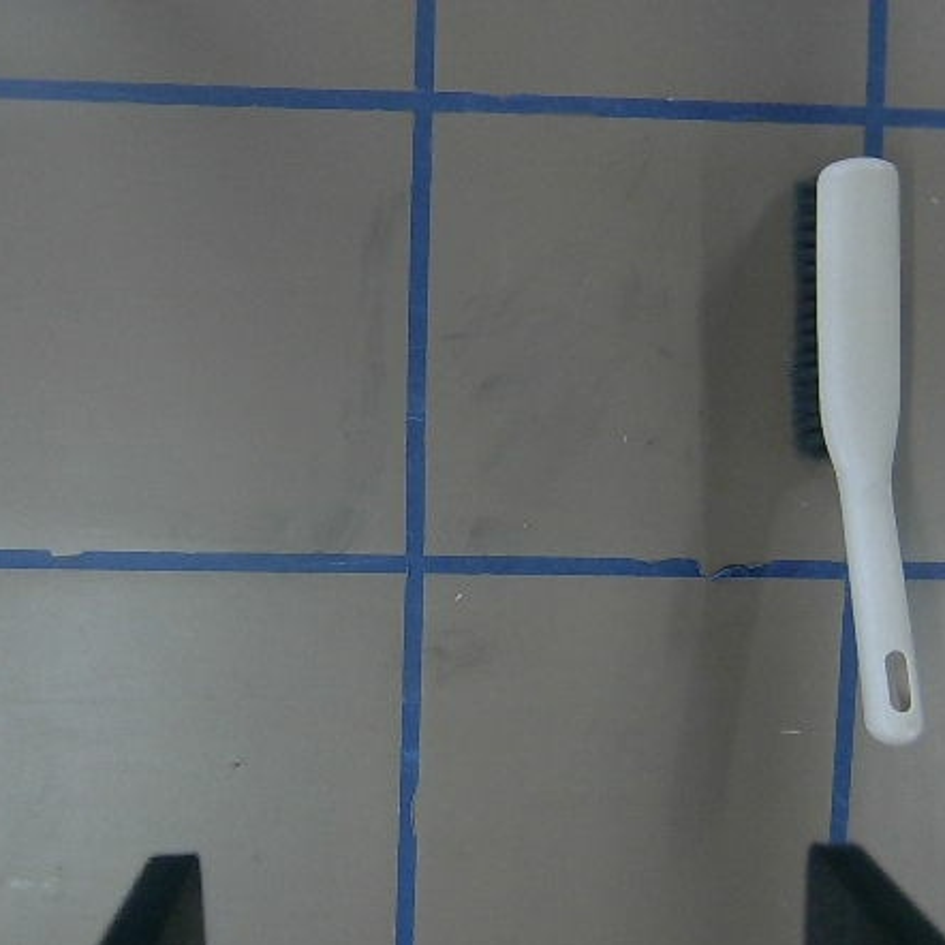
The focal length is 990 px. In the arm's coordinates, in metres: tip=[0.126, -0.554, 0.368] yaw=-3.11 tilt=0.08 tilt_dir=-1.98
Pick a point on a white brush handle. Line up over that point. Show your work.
White brush handle: at (856, 197)
Where the gripper would land: (426, 608)
Error right in the image ~ 0.211 m
Error up in the image ~ 0.203 m
Image right, in the arm's axes = (cos(yaw), sin(yaw)) = (cos(-3.11), sin(-3.11)) = (-1.000, -0.032)
Image up, in the arm's axes = (-sin(yaw), cos(yaw)) = (0.032, -1.000)
Move = error right * image right + error up * image up = 0.211 * (-1.000, -0.032) + 0.203 * (0.032, -1.000) = (-0.205, -0.210) m
Target = tip + move = (0.126, -0.554) + (-0.205, -0.210) = (-0.079, -0.764) m
Distance to move = sqrt((-0.205)**2 + (-0.210)**2) = 0.293 m
Lined up before the move (within 0.02 m)? 0.293 >= 0.02, so no
